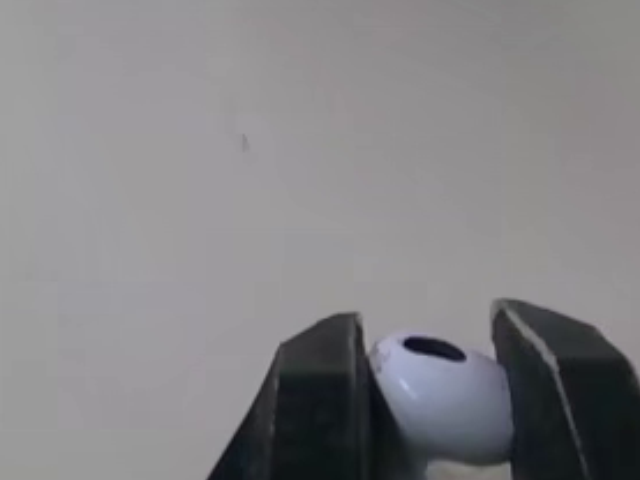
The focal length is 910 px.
- Camera-to-earbud at pixel (x=442, y=402) range?
- 3.4 inches.
- Could you tell me how far apart the surface at (x=333, y=460) and the earbud at pixel (x=442, y=402) really are?
- 0.8 inches.
- Depth estimate for the surface at (x=521, y=467), please.
- 3.3 inches.
- What is the distance between the surface at (x=315, y=365) and the surface at (x=428, y=365), measured point to point?
- 0.5 inches.
